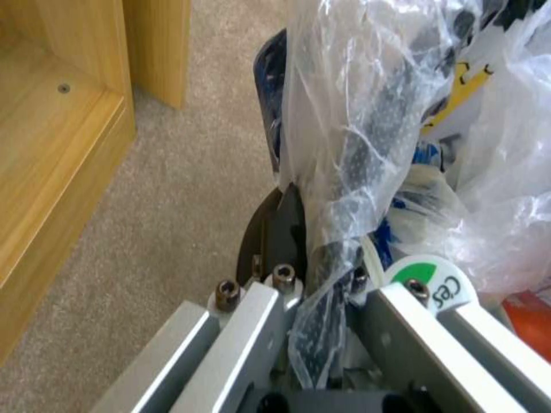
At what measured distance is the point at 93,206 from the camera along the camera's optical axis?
0.413 metres

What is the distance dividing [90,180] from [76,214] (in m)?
0.038

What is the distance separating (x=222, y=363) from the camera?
0.072 m

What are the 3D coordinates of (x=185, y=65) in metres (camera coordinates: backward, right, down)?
(-0.481, -0.155, -0.187)

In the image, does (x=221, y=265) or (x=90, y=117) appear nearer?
(x=90, y=117)

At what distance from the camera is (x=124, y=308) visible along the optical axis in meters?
0.386

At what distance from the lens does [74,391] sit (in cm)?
33.9

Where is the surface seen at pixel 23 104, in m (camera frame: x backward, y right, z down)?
(-0.350, -0.320, -0.100)

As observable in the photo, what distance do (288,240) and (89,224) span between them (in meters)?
0.405

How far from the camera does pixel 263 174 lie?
547 millimetres

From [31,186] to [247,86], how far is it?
0.422 metres

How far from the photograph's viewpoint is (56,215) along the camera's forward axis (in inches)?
13.08

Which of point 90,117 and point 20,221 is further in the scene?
point 90,117

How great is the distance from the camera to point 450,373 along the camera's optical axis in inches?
2.59

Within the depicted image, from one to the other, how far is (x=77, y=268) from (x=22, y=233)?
0.095 m

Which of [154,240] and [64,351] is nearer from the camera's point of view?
[64,351]

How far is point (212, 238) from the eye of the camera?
0.464 m

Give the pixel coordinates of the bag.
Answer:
(373, 115)
